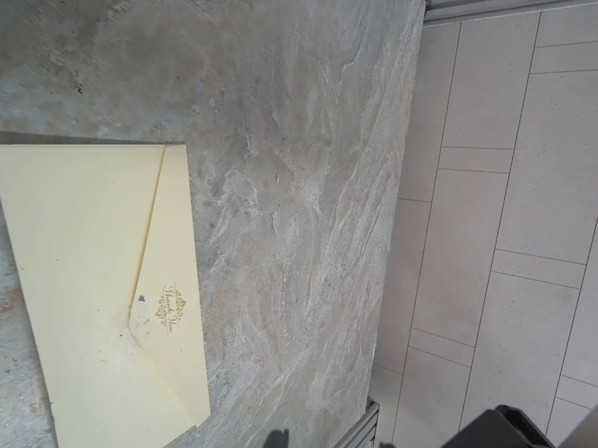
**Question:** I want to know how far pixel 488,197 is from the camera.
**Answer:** about 59.5 cm

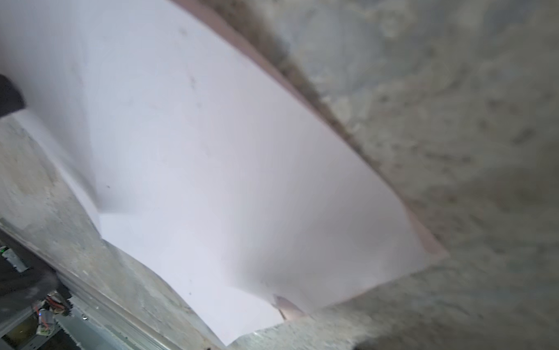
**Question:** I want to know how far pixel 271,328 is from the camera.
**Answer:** about 11.0 cm

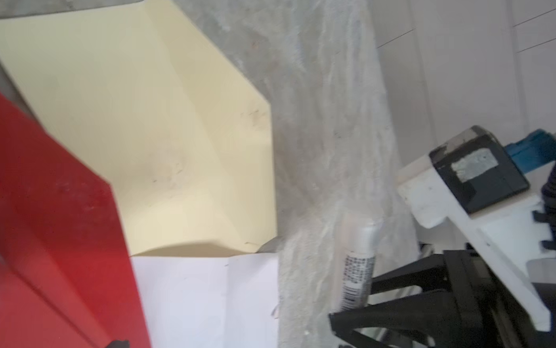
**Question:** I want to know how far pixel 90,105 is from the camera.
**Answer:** about 16.5 cm

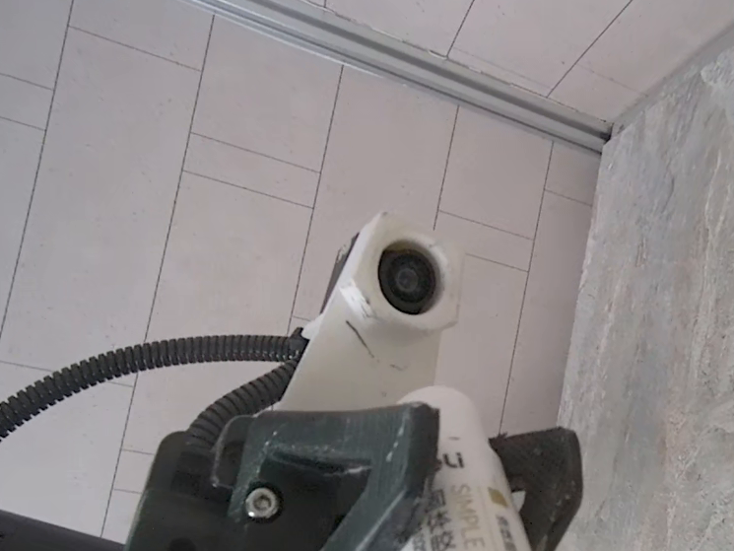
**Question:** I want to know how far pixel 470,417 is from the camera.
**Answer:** about 12.2 cm

